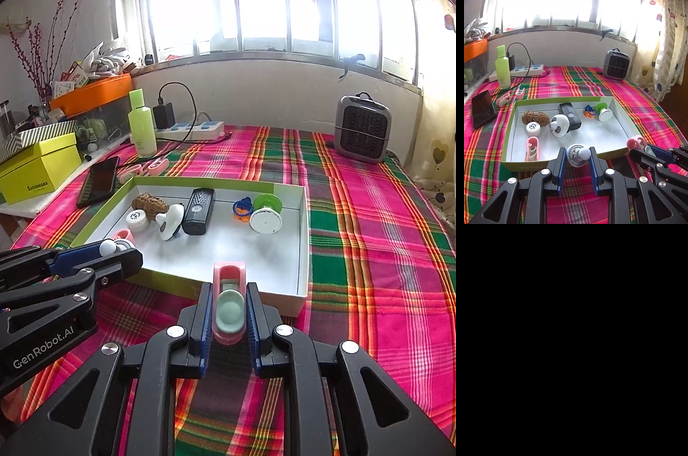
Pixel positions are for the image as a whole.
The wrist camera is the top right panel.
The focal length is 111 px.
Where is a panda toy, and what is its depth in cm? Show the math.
Pixel: (559, 125)
Endpoints: (558, 114), (561, 137)
Size in pixels = sqrt((561 - 558)^2 + (137 - 114)^2) = 23 px
True size ≈ 4.3 cm
Distance = focal length * true size / size in pixels = 111 * 4.3 / 23 = 20.8 cm
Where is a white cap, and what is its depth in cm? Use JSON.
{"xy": [533, 128], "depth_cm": 18.8}
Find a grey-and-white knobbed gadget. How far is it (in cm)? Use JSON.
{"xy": [577, 155], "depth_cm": 10.6}
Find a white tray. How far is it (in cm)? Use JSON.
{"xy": [623, 126], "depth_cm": 23.9}
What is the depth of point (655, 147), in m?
0.12
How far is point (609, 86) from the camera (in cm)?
39.7
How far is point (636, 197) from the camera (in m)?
0.06
